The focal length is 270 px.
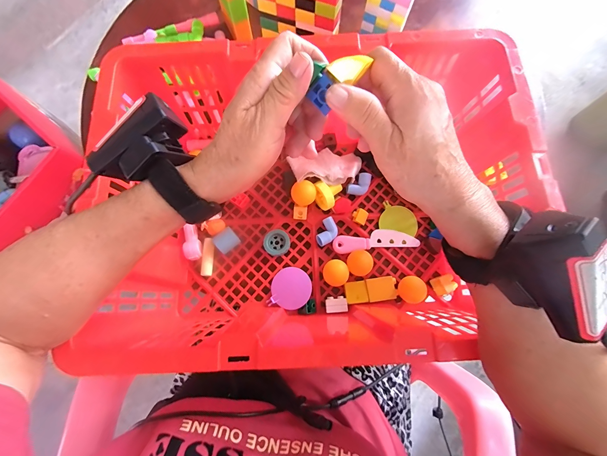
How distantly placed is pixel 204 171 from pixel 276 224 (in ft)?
0.76

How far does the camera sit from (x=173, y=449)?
0.714 feet

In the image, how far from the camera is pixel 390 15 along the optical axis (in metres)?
0.45

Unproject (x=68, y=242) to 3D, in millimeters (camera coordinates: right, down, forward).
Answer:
(-169, 10, 196)

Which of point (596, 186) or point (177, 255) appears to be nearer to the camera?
point (177, 255)

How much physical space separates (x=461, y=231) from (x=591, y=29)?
164.4 cm

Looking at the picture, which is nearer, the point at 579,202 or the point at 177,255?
the point at 177,255

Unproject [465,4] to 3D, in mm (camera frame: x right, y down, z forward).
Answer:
(320, -440, 539)

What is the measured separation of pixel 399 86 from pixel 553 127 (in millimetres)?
1363

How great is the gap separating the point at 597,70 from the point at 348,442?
5.318ft

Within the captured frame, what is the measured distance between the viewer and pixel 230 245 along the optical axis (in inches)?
15.84

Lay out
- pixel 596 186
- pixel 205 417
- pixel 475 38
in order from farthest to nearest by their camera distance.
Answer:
pixel 596 186
pixel 475 38
pixel 205 417

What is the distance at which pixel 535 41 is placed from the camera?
3.673 feet

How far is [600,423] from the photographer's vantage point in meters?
0.17

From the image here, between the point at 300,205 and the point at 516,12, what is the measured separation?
1.44 meters

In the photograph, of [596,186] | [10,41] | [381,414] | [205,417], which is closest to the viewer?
[205,417]

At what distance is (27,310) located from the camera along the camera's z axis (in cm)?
18.9

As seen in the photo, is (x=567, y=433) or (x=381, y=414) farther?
(x=381, y=414)

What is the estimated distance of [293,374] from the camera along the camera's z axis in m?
0.39

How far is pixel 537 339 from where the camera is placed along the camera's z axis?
180 mm

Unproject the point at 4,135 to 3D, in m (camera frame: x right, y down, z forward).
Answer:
(-0.603, -0.186, 0.551)

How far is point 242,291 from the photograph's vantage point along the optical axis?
15.65 inches

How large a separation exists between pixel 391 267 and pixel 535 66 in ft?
4.25
